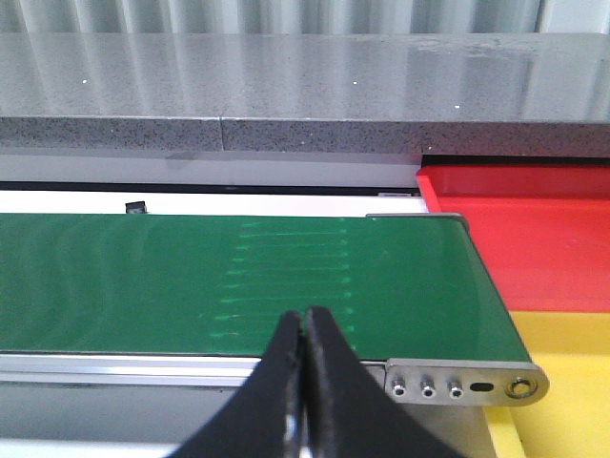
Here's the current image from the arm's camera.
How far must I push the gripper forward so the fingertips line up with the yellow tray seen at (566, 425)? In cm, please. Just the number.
12.5
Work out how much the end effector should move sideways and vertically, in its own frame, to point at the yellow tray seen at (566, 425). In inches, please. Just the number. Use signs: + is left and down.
-6.1, 5.7
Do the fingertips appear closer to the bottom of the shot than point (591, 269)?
yes
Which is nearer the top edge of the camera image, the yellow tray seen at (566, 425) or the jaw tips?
the jaw tips
